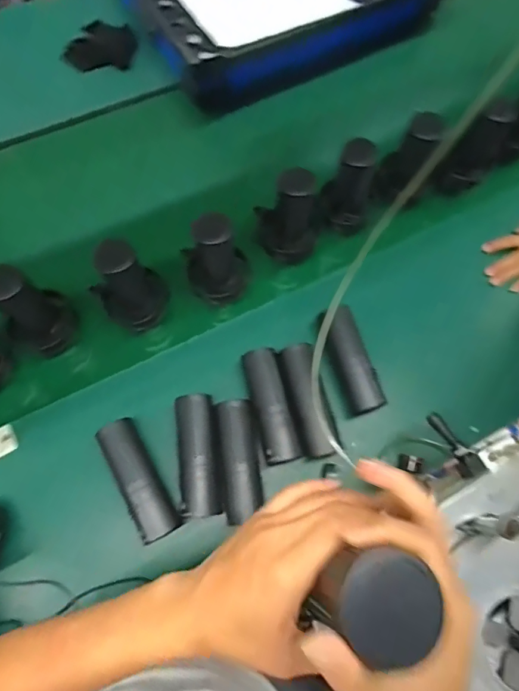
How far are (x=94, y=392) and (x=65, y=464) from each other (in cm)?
11.2

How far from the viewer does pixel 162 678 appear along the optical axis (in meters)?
0.415

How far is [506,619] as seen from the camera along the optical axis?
0.487 meters

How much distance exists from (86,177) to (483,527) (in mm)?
868

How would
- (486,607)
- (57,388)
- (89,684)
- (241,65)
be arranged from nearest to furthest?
1. (89,684)
2. (486,607)
3. (57,388)
4. (241,65)

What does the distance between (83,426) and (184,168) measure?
20.83 inches

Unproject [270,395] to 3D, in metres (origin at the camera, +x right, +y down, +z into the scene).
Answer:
(0.015, 0.072, 0.628)

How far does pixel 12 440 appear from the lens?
2.098 feet

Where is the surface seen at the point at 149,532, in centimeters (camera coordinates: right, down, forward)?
(-14.1, 24.0, 56.3)

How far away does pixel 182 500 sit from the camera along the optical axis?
1.912ft

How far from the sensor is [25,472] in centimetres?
63.3

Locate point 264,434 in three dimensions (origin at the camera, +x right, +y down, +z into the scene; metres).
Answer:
(0.007, 0.125, 0.615)

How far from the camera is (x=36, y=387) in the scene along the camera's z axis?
0.733 m

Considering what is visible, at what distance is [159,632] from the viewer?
0.280 m

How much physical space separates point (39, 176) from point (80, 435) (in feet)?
1.639

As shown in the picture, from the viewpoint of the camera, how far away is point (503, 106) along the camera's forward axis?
0.719 metres

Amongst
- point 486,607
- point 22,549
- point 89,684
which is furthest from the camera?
point 22,549

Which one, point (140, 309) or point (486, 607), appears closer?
point (486, 607)

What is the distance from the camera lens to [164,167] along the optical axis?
0.877 m

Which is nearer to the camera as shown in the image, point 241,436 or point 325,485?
point 325,485

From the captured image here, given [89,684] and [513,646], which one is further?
[513,646]

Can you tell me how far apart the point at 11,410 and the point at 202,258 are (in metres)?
0.405

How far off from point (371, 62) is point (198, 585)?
106.2cm
